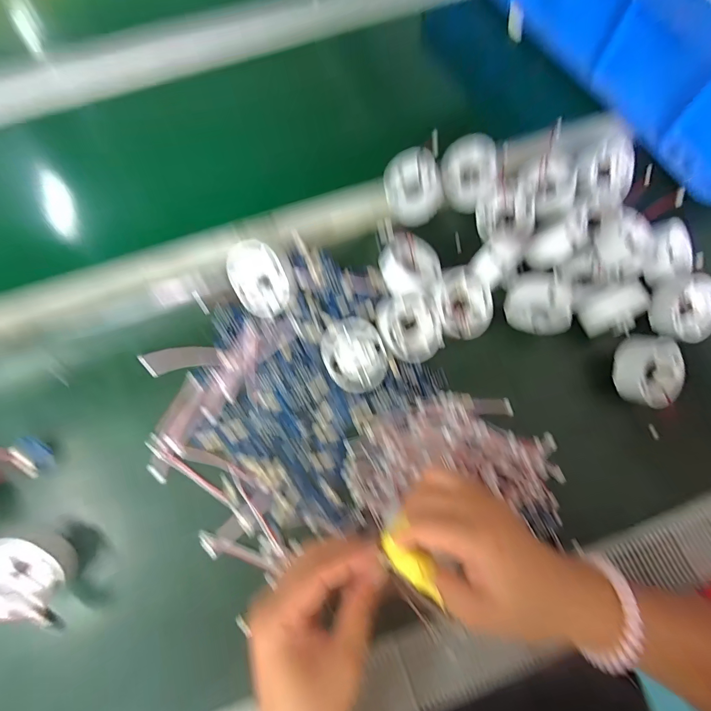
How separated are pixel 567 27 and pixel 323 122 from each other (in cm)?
45.0

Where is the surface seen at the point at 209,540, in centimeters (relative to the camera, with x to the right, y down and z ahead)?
(-12.1, 15.4, 30.4)

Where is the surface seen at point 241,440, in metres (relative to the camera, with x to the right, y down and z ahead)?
(-0.103, 0.076, 0.330)

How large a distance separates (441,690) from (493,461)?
0.569ft

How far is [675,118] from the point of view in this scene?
0.371 meters

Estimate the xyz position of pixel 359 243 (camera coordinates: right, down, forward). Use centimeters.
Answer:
(0.4, -11.9, 38.8)

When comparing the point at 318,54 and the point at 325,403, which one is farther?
the point at 318,54

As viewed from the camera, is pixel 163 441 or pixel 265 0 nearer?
pixel 163 441

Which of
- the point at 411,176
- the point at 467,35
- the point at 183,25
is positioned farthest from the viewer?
the point at 183,25

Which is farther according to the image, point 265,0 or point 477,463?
point 265,0

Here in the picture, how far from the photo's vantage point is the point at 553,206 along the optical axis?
1.202 feet

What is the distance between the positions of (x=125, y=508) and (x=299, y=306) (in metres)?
0.259

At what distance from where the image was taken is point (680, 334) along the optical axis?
0.343 m

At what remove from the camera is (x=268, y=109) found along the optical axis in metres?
0.725

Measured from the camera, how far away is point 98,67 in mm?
615

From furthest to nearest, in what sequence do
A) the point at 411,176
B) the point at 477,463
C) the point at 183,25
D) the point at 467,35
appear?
the point at 183,25 → the point at 467,35 → the point at 411,176 → the point at 477,463

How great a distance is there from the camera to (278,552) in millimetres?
302

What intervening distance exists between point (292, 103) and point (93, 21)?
332 mm

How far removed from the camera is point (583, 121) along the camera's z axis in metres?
0.450

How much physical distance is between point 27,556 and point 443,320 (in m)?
0.382

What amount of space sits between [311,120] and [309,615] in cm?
82.6

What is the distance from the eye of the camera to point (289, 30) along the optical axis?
653 millimetres

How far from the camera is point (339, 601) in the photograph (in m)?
0.224
